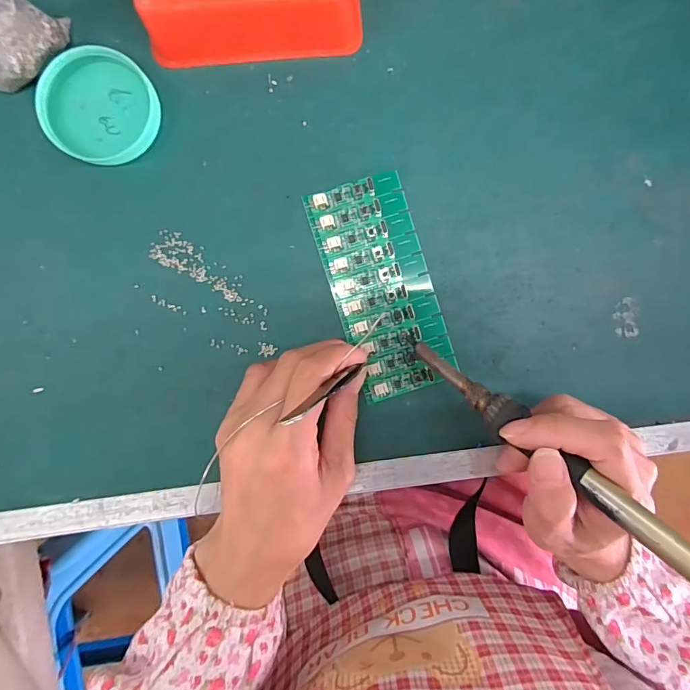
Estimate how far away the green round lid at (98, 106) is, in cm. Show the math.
Edge pixels: (34, 107), (161, 107)
True span ≈ 7.8 cm
Span in pixels = 161 − 34 = 127 px
Focal length ≈ 440 px
Distance from the camera = focal length × true span / span in pixels = 440 × 7.8 / 127 = 27.0 cm
